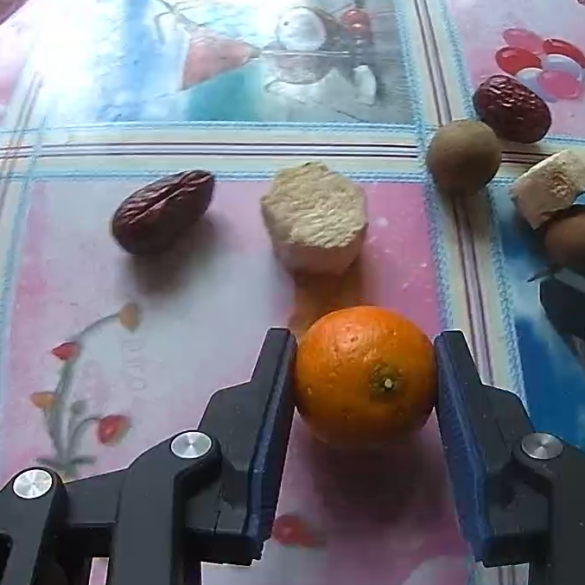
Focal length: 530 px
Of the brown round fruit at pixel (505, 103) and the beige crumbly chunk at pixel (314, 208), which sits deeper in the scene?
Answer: The brown round fruit.
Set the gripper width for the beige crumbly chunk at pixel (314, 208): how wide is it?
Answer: I'd put it at 1.1 inches.
